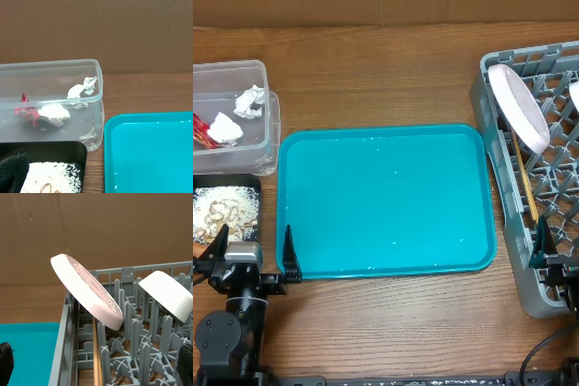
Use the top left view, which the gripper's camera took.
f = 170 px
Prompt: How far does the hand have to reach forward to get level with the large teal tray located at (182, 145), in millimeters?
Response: 177 mm forward.

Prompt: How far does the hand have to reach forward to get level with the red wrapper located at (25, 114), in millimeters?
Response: 161 mm forward.

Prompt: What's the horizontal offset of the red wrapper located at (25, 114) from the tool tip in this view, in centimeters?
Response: 13.4 cm left, approximately.

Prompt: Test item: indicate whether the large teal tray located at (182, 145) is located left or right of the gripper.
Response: From what I can see, right.

